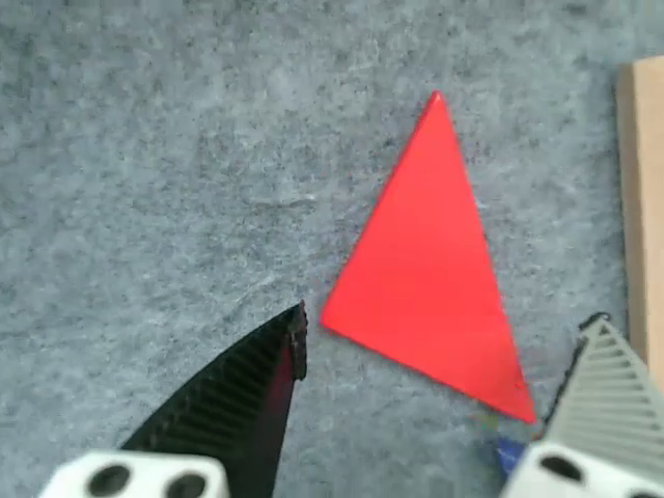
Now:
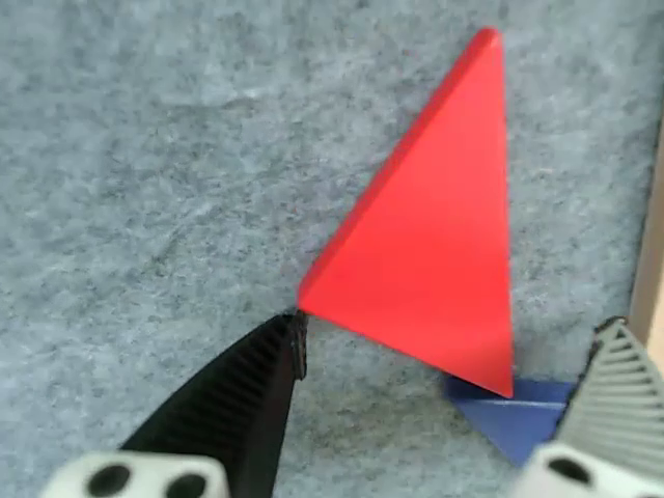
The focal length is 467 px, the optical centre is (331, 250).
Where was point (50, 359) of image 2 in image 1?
[126, 405]
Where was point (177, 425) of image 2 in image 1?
on the gripper
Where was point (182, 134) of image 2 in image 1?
[260, 224]
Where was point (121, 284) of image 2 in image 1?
[196, 339]
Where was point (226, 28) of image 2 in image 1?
[298, 155]
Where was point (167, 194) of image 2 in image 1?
[243, 267]
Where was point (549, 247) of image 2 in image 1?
[546, 334]
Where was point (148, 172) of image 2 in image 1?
[233, 250]
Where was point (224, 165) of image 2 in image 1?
[287, 248]
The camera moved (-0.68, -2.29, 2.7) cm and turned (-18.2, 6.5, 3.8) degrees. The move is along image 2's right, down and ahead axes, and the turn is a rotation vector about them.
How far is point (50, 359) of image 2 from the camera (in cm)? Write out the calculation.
In image 1: (126, 405)
Lens distortion: small
With the camera's turn undone = (126, 405) rotated by (18.2, -6.5, -3.8) degrees = (79, 270)
Parallax in y = 270 − 359 = -89 px
Pixels from centre = 270 − 250 = 20 px
Depth = (focal length × move down − pixels from centre × move ahead) / parallax = (467 × (-2.29) − 20 × 2.7) / (-89) = (-1069.43 − 54) / (-89) = -1123.43 / (-89) = 12.6 cm
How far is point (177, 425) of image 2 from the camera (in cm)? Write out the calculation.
In image 1: it moves with the camera, so can't triangulate
Estimated depth ≈ 8.6 cm
